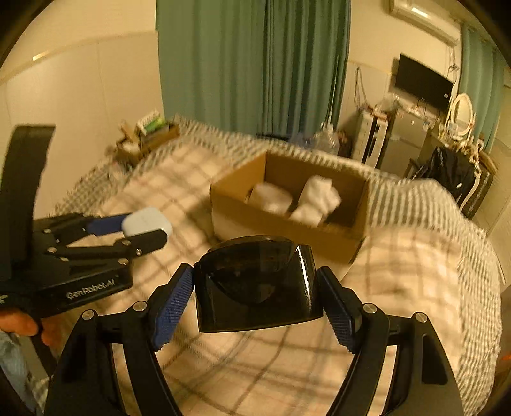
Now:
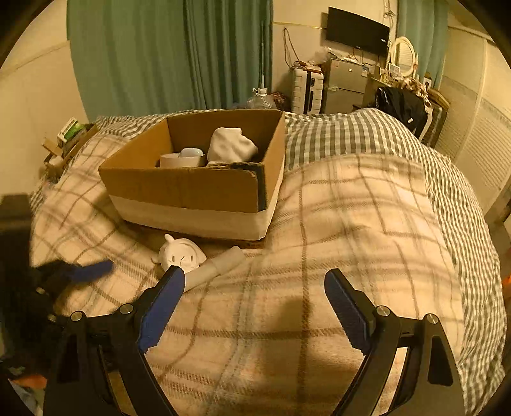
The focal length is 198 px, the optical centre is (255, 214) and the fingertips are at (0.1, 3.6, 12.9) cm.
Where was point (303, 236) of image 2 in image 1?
[367, 288]
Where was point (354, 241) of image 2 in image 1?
[400, 299]
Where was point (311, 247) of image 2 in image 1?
[372, 297]
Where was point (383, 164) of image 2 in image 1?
[431, 239]
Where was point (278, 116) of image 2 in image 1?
[363, 180]
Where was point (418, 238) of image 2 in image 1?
[443, 304]
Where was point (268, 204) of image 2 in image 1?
[353, 261]
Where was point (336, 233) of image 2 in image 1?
[390, 290]
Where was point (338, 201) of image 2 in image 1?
[394, 265]
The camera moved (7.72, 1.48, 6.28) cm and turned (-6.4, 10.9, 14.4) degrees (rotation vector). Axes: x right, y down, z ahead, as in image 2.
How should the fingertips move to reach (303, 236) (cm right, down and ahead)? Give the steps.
In image 1: (367, 288)
Lens distortion: too large to triangulate
Estimated depth ≈ 20.5 cm
Right of the camera ≈ 5.2 cm
Down from the camera ≈ 2.3 cm
From the fingertips = (right, down, depth) - fingertips = (5.2, 2.3, 20.5) - (0.1, 3.6, 12.9) = (5.1, -1.3, 7.6) cm
Between the fingers? no
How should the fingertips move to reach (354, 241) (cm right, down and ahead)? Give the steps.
In image 1: (400, 299)
Lens distortion: too large to triangulate
Estimated depth ≈ 16.5 cm
Right of the camera ≈ 9.1 cm
Down from the camera ≈ 2.5 cm
From the fingertips = (right, down, depth) - fingertips = (9.1, 2.5, 16.5) - (0.1, 3.6, 12.9) = (9.0, -1.1, 3.6) cm
Between the fingers? no
